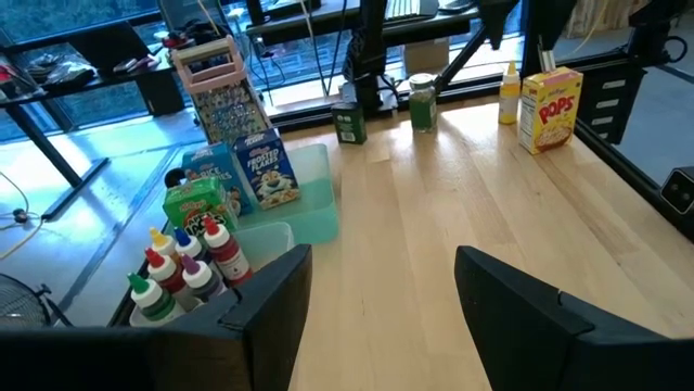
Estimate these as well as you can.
> Measured side to side, is the yellow box near (550, 87) larger than 20 cm?
Options: Yes | No
No
> Who is nearer to the camera, the yellow box near (550, 87) or the white lid near (145, 299)?
Options: the yellow box | the white lid
the white lid
> Between the yellow box near (550, 87) and the white lid near (145, 299), how far is it?
Options: 61.0 cm | 31.0 cm | 120.2 cm
61.0 cm
> wondering how long the yellow box near (550, 87) is
Options: 12.9 cm | 27.8 cm
12.9 cm
